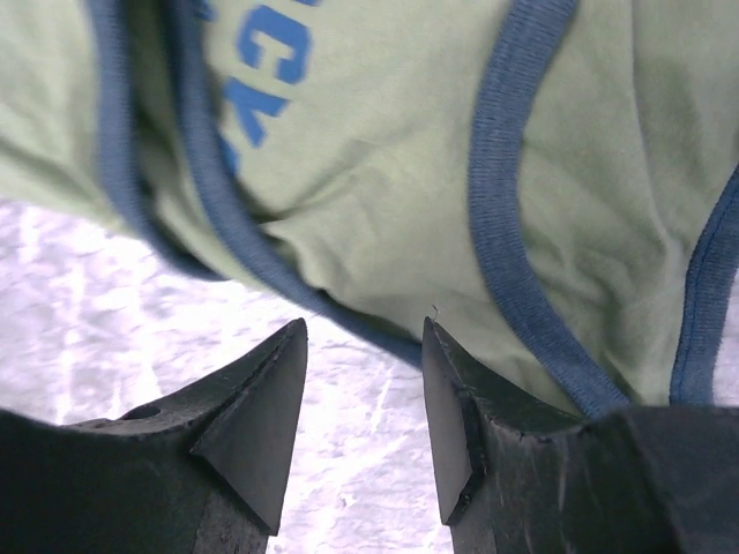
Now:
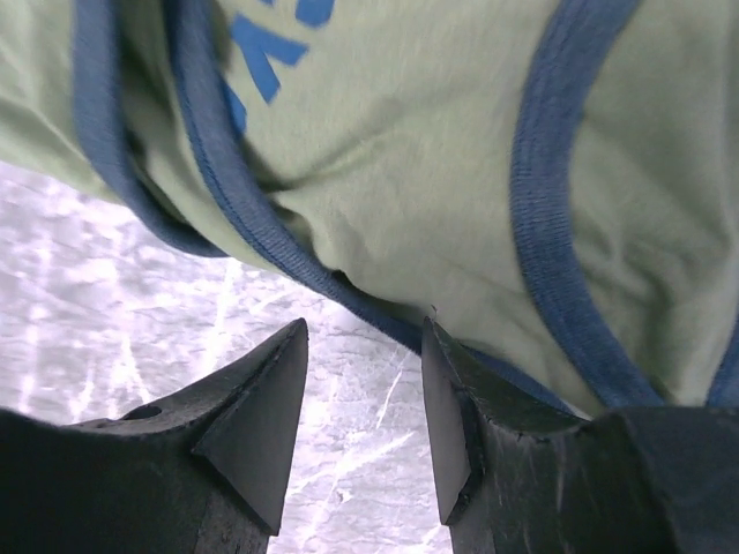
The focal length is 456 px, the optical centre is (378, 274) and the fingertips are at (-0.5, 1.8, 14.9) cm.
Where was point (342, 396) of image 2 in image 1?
[338, 404]
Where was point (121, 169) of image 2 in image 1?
[137, 209]
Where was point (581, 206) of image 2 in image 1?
[532, 221]
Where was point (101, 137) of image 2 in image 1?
[120, 184]
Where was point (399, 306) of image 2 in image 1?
[379, 319]
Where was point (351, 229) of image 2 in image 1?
[331, 251]
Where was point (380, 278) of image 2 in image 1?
[360, 295]
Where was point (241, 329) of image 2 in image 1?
[246, 345]
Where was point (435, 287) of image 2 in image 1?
[410, 301]
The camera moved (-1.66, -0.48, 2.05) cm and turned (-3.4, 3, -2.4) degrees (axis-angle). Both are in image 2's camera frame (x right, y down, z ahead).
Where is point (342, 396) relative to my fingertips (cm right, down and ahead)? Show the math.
In image 1: (338, 404)
Lens distortion: small
Corrected for the turn = (338, 404) rotated by (3.4, -3, 2.4) degrees = (310, 374)
Disparity in x = 310 - 342 = -32 px
Pixels from centre = 310 - 378 = -68 px
Depth = (focal length * move right - pixels from centre * move ahead) / disparity = (456 * (-1.66) - (-68) * 2.05) / (-32) = (-756.96 - (-139.4)) / (-32) = -617.56 / (-32) = 19.3 cm
Right of the camera = (x - centre x) * depth / focal length = (342 - 378) * 19.3 / 456 = -1.5 cm
Down from the camera = (y - centre y) * depth / focal length = (396 - 274) * 19.3 / 456 = 5.2 cm
From the fingertips = (right, down, depth) - fingertips = (-1.5, 5.2, 19.3) - (-0.5, 1.8, 14.9) = (-1.0, 3.4, 4.4) cm
Between the fingers? no
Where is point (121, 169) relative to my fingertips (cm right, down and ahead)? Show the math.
In image 1: (137, 209)
Lens distortion: small
Corrected for the turn = (137, 209) rotated by (3.4, -3, 2.4) degrees = (106, 168)
Disparity in x = 106 - 121 = -15 px
Pixels from centre = 106 - 378 = -272 px
Depth = (focal length * move right - pixels from centre * move ahead) / disparity = (456 * (-1.66) - (-272) * 2.05) / (-15) = (-756.96 - (-557.6)) / (-15) = -199.36 / (-15) = 13.3 cm
Right of the camera = (x - centre x) * depth / focal length = (121 - 378) * 13.3 / 456 = -7.5 cm
Down from the camera = (y - centre y) * depth / focal length = (169 - 274) * 13.3 / 456 = -3.1 cm
From the fingertips = (right, down, depth) - fingertips = (-7.5, -3.1, 13.3) - (-0.5, 1.8, 14.9) = (-7.0, -4.9, -1.6) cm
Between the fingers? no
